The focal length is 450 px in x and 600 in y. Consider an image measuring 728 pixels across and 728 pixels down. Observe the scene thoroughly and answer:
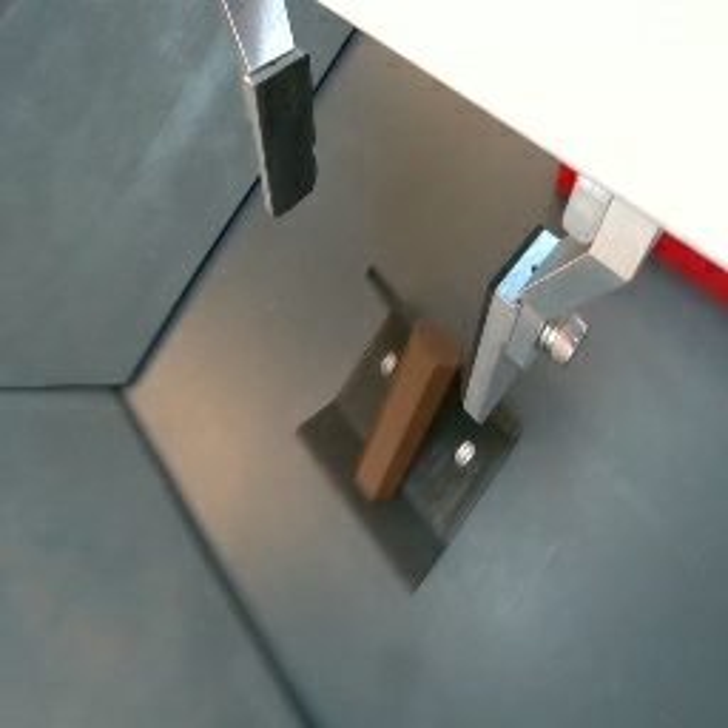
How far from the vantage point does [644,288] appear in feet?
0.988

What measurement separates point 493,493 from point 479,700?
105mm

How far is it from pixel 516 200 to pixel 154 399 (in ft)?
1.134

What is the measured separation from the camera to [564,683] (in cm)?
28.5

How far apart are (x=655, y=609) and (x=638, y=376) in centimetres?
11.1

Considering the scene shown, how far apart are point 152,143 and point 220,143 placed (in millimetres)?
57

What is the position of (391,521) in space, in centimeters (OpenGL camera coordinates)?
(2.5, -8.3, -31.0)

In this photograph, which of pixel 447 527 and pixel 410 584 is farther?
pixel 447 527

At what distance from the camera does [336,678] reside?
33.2 cm

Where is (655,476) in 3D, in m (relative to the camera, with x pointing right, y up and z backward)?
(0.194, -0.055, -0.284)

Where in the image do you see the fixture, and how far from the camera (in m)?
(413, 493), 0.326 m

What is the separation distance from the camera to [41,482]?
37.1 cm

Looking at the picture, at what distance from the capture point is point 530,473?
309 millimetres

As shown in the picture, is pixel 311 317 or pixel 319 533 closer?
pixel 319 533

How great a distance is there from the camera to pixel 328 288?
1.241 feet

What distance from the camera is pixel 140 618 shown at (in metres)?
0.336

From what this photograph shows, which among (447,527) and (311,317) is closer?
(447,527)

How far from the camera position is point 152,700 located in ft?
1.020
